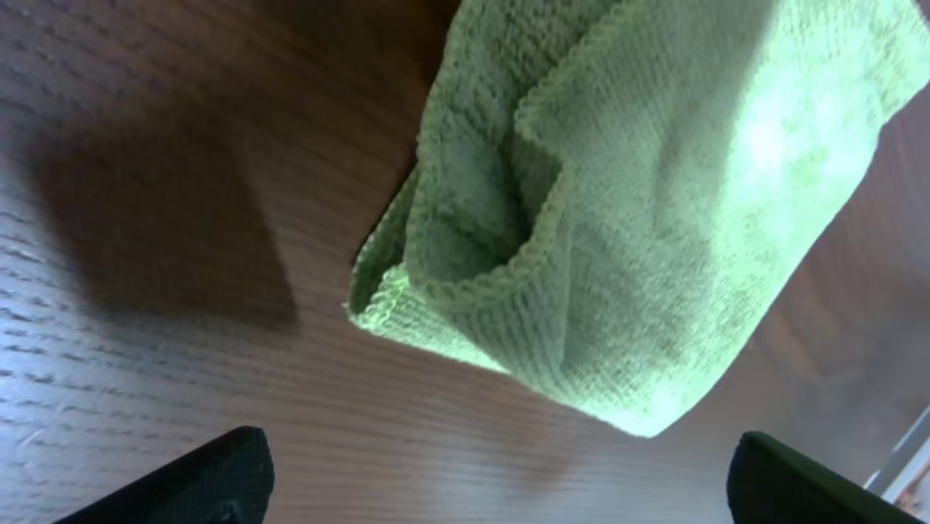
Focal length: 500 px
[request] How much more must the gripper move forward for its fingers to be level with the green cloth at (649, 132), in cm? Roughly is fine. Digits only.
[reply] 5
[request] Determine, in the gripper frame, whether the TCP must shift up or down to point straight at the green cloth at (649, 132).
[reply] up
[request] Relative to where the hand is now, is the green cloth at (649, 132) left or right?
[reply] right
